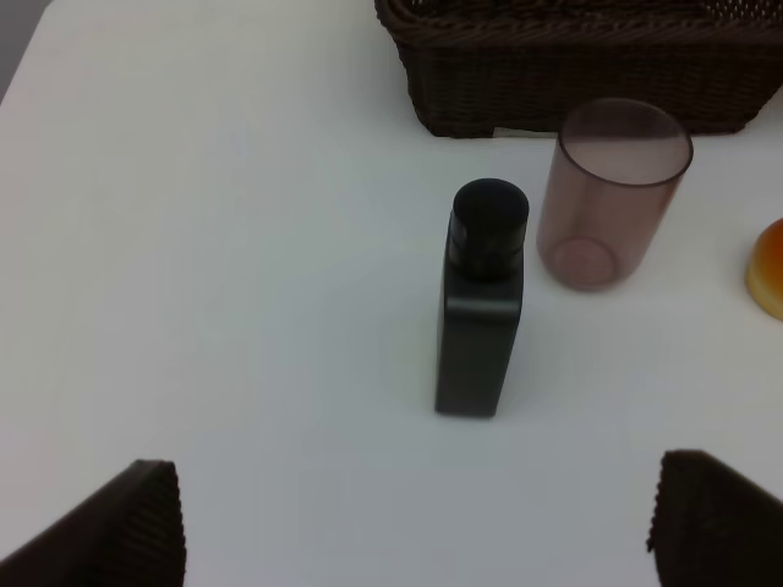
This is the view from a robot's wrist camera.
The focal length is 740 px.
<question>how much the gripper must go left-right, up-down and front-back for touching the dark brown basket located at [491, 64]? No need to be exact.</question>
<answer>2 inches right, 1 inch up and 14 inches forward</answer>
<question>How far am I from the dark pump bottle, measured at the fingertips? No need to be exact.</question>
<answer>around 7 inches</answer>
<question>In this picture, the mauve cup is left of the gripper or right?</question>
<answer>right</answer>
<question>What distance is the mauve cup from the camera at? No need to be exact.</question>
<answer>around 16 inches</answer>
